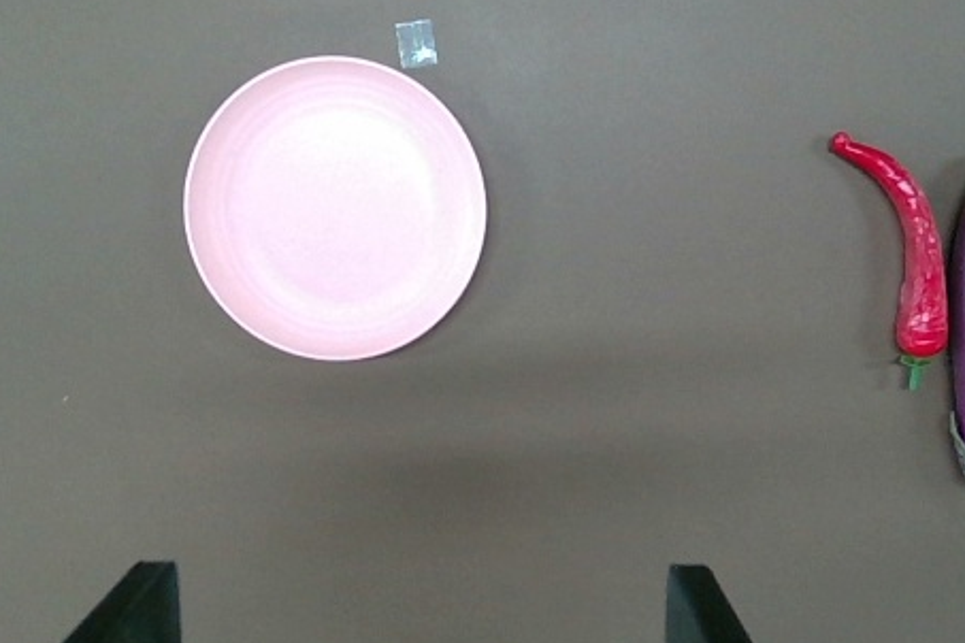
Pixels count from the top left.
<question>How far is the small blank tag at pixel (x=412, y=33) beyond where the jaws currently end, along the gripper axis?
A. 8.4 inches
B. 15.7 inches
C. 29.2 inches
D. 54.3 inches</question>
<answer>B</answer>
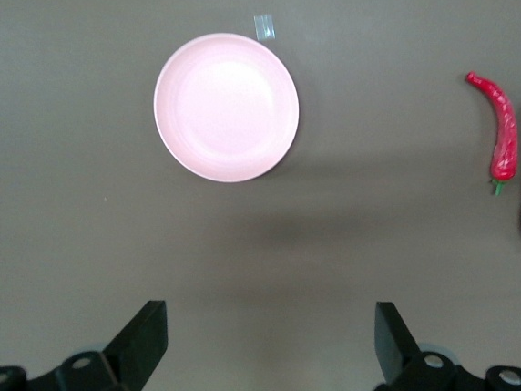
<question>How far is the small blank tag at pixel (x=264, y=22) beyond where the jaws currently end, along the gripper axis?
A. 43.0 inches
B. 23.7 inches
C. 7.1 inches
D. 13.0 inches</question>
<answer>D</answer>
